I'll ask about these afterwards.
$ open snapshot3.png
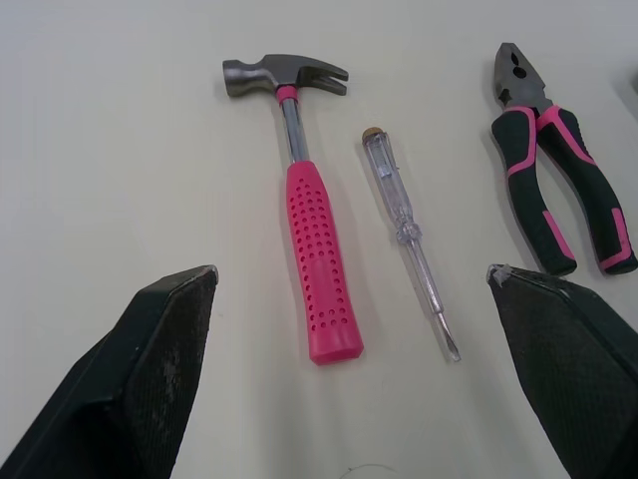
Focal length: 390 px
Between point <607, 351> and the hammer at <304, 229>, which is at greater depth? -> the hammer at <304, 229>
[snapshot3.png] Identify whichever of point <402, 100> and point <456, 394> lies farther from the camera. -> point <402, 100>
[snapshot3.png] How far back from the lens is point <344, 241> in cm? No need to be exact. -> 21 centimetres
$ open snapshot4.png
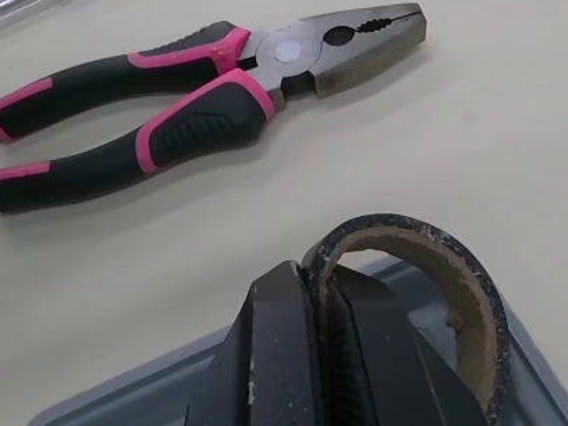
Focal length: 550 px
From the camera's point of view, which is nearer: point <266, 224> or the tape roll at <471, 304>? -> the tape roll at <471, 304>
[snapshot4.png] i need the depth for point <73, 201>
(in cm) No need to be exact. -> 18 centimetres
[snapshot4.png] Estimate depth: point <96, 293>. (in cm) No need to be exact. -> 16 centimetres
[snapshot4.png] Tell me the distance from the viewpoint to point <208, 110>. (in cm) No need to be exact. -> 17 centimetres
